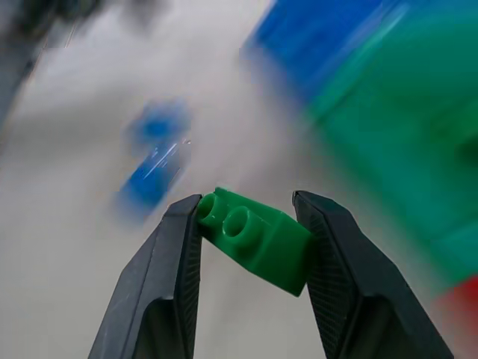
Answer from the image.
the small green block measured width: 1.7cm
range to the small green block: 7.3cm
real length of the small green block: 3.7cm
